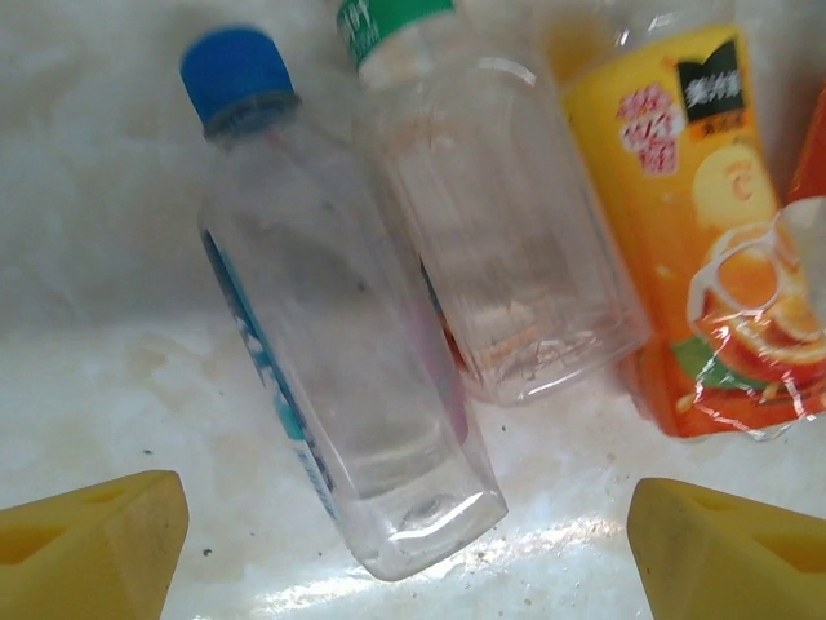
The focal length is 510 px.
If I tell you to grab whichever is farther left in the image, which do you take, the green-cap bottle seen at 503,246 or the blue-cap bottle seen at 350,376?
the blue-cap bottle
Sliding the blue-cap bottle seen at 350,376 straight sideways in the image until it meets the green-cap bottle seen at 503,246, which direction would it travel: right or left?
right
